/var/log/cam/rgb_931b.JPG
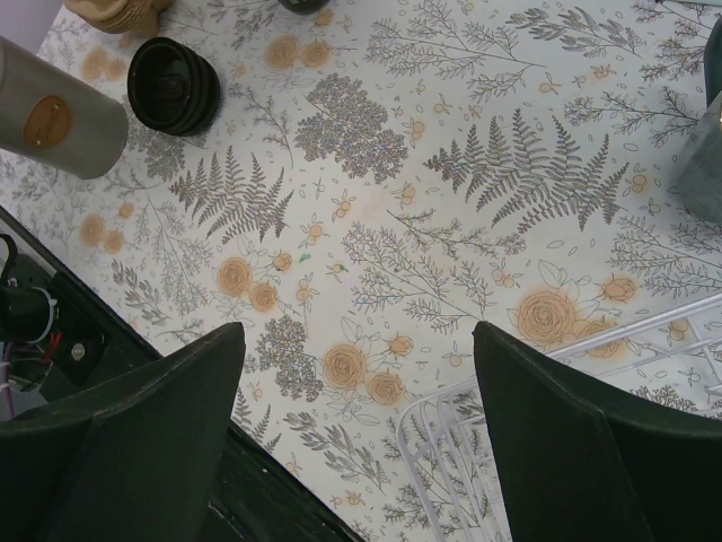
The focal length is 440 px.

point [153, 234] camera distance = 489 millimetres
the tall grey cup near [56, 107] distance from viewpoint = 444 millimetres
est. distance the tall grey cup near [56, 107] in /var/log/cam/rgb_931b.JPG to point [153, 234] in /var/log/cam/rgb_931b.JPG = 154 millimetres
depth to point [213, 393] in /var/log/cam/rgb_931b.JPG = 120 millimetres
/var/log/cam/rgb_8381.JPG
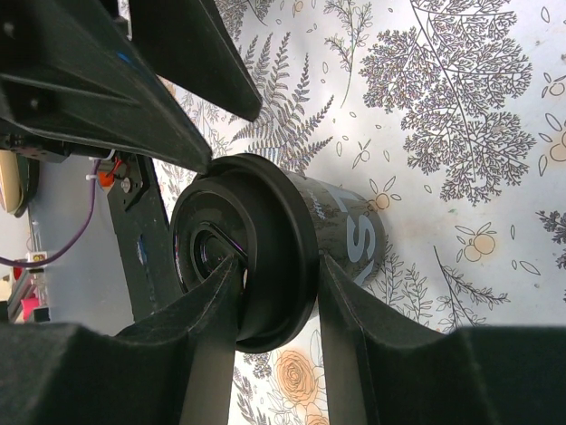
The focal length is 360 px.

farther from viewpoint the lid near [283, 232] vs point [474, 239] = point [474, 239]
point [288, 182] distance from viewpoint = 145 millimetres
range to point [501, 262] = 174 millimetres
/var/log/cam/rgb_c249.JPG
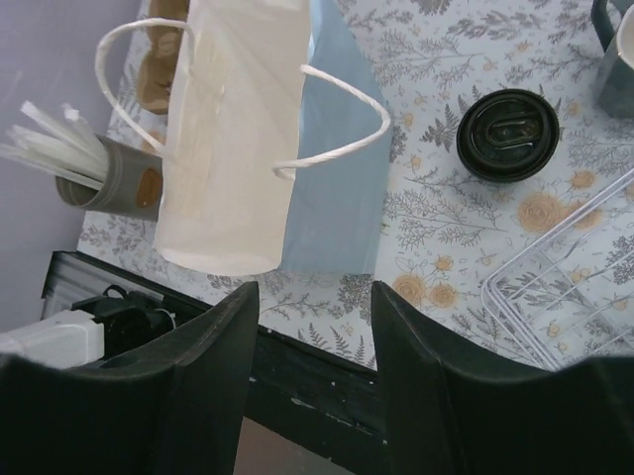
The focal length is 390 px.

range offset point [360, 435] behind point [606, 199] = 81 millimetres
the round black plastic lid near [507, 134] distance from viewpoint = 358 millimetres
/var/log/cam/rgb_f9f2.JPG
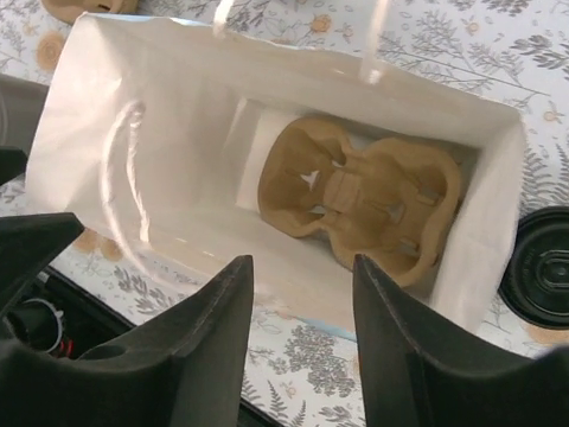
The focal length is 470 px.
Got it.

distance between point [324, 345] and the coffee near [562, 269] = 244 millimetres
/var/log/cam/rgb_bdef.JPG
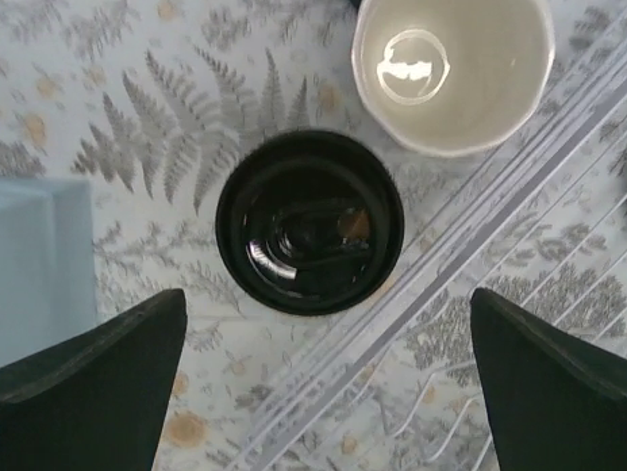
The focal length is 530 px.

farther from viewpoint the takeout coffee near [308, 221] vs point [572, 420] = the takeout coffee near [308, 221]
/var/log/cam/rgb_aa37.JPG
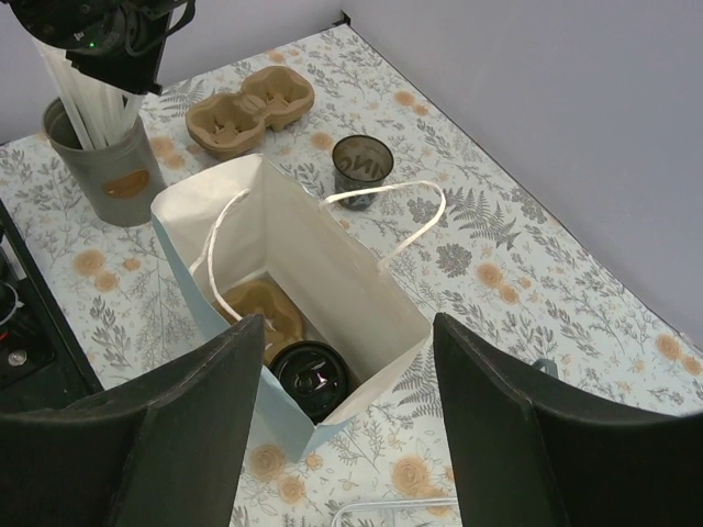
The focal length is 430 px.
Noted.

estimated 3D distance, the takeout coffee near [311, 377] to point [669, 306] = 584 millimetres
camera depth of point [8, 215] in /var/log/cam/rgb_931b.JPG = 584 millimetres
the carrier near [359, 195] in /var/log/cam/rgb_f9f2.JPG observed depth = 372 millimetres
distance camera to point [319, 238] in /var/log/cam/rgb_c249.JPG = 312 millimetres
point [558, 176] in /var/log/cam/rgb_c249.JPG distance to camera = 430 millimetres
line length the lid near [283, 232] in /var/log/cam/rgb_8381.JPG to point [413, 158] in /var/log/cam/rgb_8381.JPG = 109 millimetres
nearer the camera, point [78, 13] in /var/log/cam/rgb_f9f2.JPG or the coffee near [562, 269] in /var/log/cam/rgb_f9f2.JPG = the coffee near [562, 269] in /var/log/cam/rgb_f9f2.JPG
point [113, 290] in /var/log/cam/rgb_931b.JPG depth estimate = 500 millimetres
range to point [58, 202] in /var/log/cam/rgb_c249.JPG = 729 millimetres
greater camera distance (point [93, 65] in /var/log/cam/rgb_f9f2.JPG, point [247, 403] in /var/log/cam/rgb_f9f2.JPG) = point [247, 403] in /var/log/cam/rgb_f9f2.JPG
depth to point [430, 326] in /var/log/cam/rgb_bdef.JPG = 365 millimetres
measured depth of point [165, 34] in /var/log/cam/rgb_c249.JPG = 620 millimetres
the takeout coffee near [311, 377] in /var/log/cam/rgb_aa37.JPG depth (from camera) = 437 millimetres
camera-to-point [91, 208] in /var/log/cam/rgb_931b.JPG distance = 529 millimetres
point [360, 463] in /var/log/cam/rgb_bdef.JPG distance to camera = 394 millimetres
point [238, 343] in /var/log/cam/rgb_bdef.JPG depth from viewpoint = 370 millimetres
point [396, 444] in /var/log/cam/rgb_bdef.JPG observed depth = 390 millimetres
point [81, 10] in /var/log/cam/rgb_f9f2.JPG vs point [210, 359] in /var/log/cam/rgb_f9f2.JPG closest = point [210, 359] in /var/log/cam/rgb_f9f2.JPG
